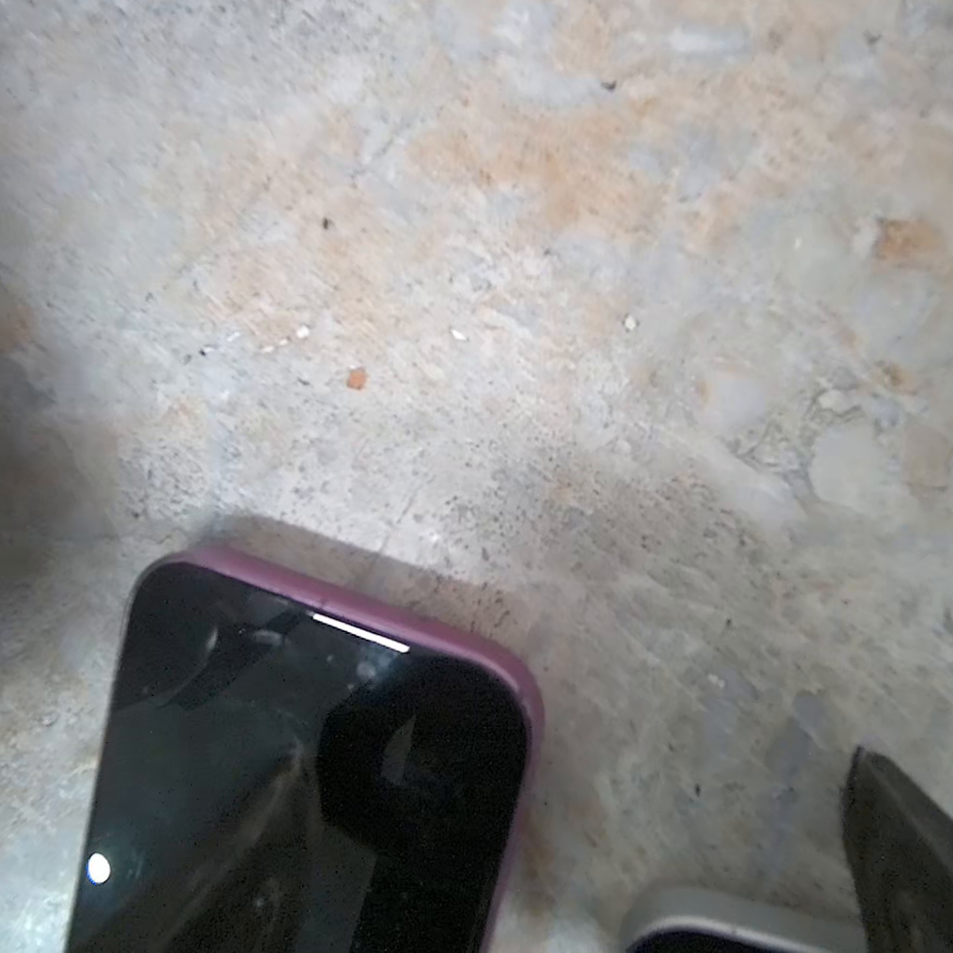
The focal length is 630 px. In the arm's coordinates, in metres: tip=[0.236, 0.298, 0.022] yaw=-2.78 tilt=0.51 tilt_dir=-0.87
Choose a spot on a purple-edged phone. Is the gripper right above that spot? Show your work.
Purple-edged phone: pixel (321, 731)
Spot straight below the gripper: (570, 764)
Offset right in the image: about -0.038 m
Offset up in the image: about 0.008 m
Image right, in the arm's axes = (cos(yaw), sin(yaw)) = (cos(-2.78), sin(-2.78)) = (-0.935, -0.354)
Image up, in the arm's axes = (-sin(yaw), cos(yaw)) = (0.354, -0.935)
Move = offset right * image right + offset up * image up = -0.038 * (-0.935, -0.354) + 0.008 * (0.354, -0.935) = (0.038, 0.006) m
New position = tip + move = (0.236, 0.298) + (0.038, 0.006) = (0.274, 0.304) m
Length of the move = sqrt(0.038^2 + 0.006^2) = 0.038 m
Lined up (within 0.02 m)? 0.038 >= 0.02, so no
